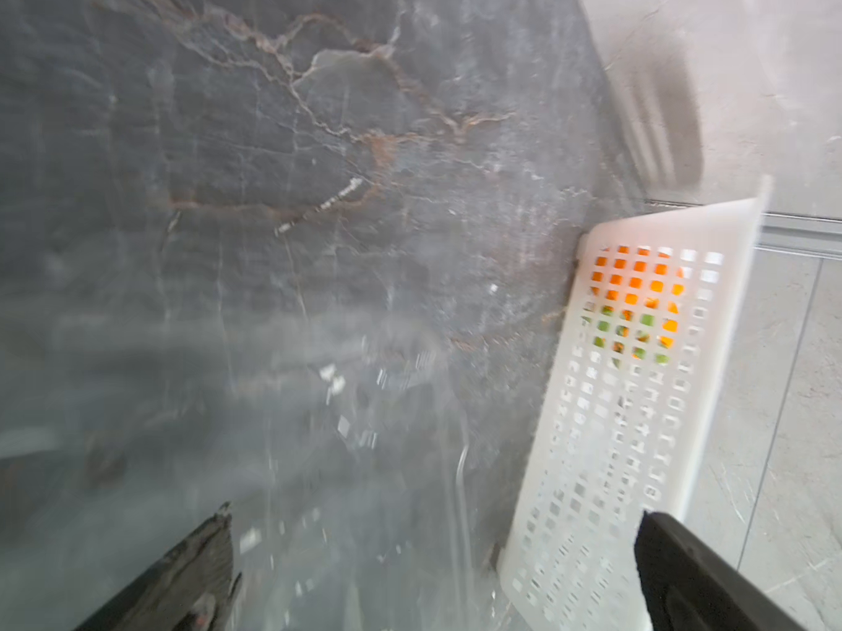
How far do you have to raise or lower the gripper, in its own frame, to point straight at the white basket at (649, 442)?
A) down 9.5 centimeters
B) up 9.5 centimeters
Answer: A
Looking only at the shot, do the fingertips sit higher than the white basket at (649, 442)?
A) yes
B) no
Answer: B
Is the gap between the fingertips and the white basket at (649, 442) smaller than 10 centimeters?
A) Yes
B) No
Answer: B
